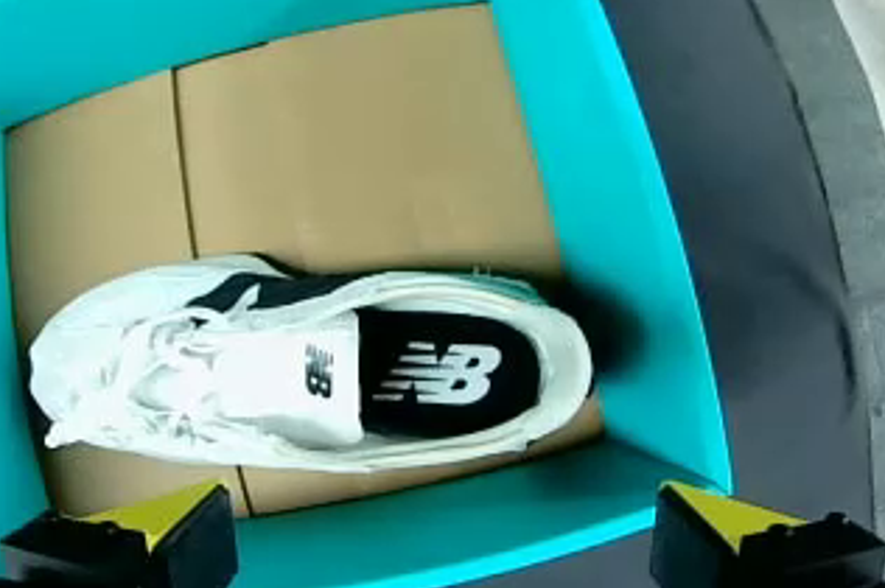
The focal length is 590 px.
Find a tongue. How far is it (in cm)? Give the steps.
Pixel: (287, 385)
Endpoints: (284, 331), (289, 438)
Apparent span = sqrt((289 - 284)^2 + (438 - 331)^2) = 107 px
Physical span: about 4.4 cm
Distance = focal length * physical span / apparent span = 590 * 4.4 / 107 = 24.3 cm
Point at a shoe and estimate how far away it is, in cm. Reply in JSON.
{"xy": [231, 359], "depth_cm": 23.2}
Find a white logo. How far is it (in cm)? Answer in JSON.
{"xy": [443, 379], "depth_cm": 27.8}
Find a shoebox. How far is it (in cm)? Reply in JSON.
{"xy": [351, 65], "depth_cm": 34.2}
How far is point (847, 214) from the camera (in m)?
0.36
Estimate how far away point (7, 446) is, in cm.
27.6
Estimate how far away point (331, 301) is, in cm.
23.7
